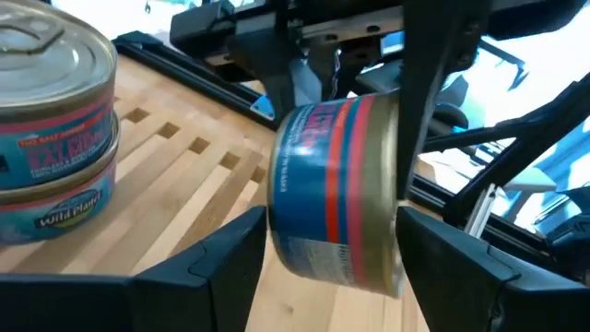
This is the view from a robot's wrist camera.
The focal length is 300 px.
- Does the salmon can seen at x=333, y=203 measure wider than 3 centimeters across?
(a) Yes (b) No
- (a) Yes
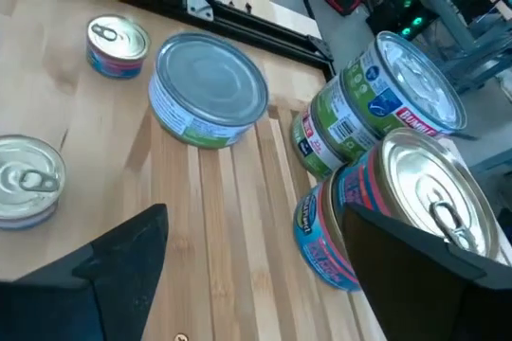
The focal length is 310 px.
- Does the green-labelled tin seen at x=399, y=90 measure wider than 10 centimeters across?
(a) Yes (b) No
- (b) No
